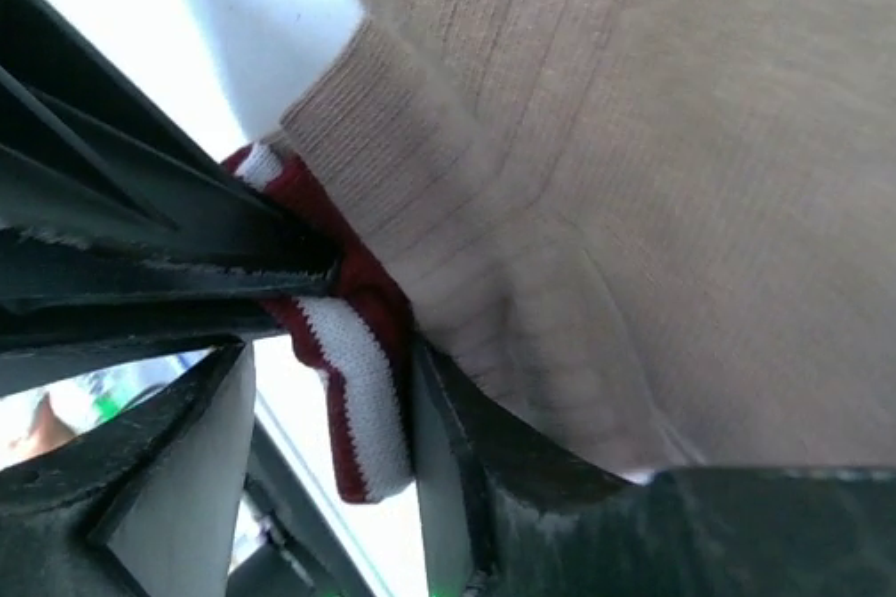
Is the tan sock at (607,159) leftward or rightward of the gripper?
Right
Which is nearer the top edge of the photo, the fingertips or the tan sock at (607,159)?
The tan sock at (607,159)
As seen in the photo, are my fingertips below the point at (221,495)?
No
